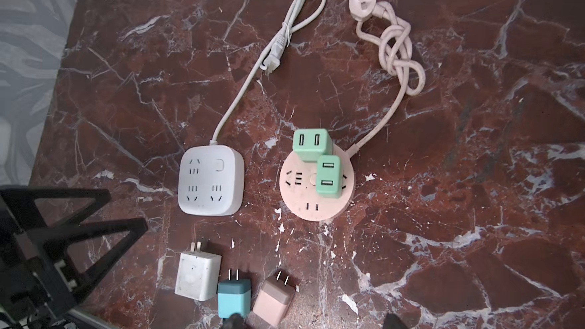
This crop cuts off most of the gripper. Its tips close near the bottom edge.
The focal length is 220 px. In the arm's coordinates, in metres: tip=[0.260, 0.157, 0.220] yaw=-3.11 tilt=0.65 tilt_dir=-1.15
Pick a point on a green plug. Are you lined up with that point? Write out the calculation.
Green plug: pixel (329, 164)
Going straight down, the gripper lands at: (353, 255)
Offset right in the picture: about -0.017 m
Offset up in the picture: about 0.101 m
Picture right, in the arm's axes = (cos(yaw), sin(yaw)) = (cos(-3.11), sin(-3.11)) = (-1.000, -0.032)
Picture up, in the arm's axes = (-sin(yaw), cos(yaw)) = (0.032, -1.000)
Move = offset right * picture right + offset up * picture up = -0.017 * (-1.000, -0.032) + 0.101 * (0.032, -1.000) = (0.020, -0.100) m
New position = tip + move = (0.260, 0.157) + (0.020, -0.100) = (0.280, 0.057) m
Length of the move = sqrt(0.020^2 + (-0.100)^2) = 0.102 m
Lined up (within 0.02 m)? 0.102 >= 0.02, so no
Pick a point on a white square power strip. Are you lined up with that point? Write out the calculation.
White square power strip: pixel (211, 166)
Going straight down, the gripper lands at: (353, 255)
Offset right in the picture: about -0.202 m
Offset up in the picture: about 0.119 m
Picture right, in the arm's axes = (cos(yaw), sin(yaw)) = (cos(-3.11), sin(-3.11)) = (-1.000, -0.032)
Picture up, in the arm's axes = (-sin(yaw), cos(yaw)) = (0.032, -1.000)
Move = offset right * picture right + offset up * picture up = -0.202 * (-1.000, -0.032) + 0.119 * (0.032, -1.000) = (0.206, -0.113) m
New position = tip + move = (0.260, 0.157) + (0.206, -0.113) = (0.466, 0.044) m
Length of the move = sqrt(0.206^2 + (-0.113)^2) = 0.235 m
Lined up (within 0.02 m)? 0.235 >= 0.02, so no
